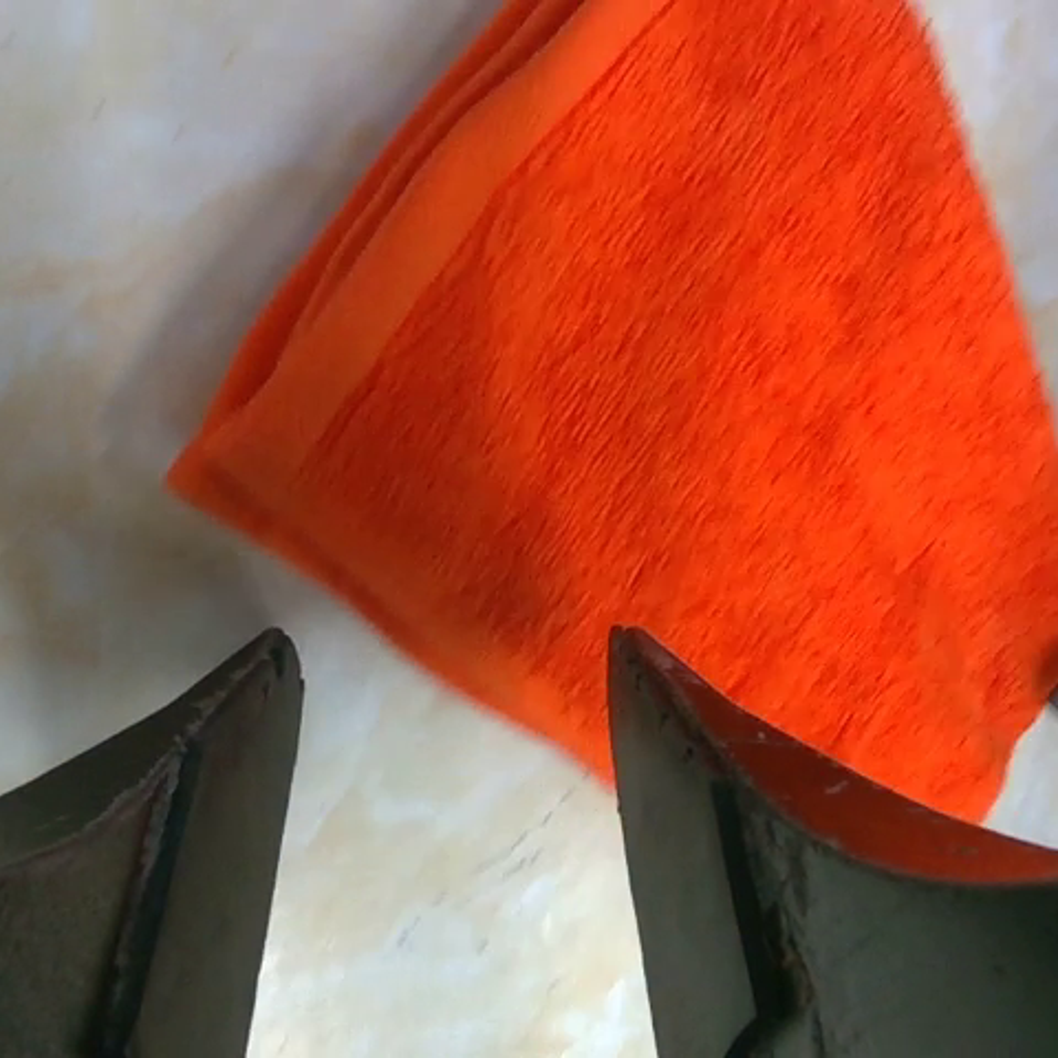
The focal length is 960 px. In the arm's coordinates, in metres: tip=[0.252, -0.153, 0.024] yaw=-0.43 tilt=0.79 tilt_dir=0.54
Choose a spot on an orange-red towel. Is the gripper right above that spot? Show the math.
Orange-red towel: pixel (635, 391)
Going straight down, the gripper lands at: (406, 626)
Offset right in the image ≈ 0.044 m
Offset up in the image ≈ 0.038 m
Image right, in the arm's axes = (cos(yaw), sin(yaw)) = (cos(-0.43), sin(-0.43)) = (0.909, -0.417)
Image up, in the arm's axes = (-sin(yaw), cos(yaw)) = (0.417, 0.909)
Move = offset right * image right + offset up * image up = 0.044 * (0.909, -0.417) + 0.038 * (0.417, 0.909) = (0.056, 0.016) m
New position = tip + move = (0.252, -0.153) + (0.056, 0.016) = (0.308, -0.137) m
Length of the move = sqrt(0.056^2 + 0.016^2) = 0.058 m
Lined up (within 0.02 m)? 0.058 >= 0.02, so no
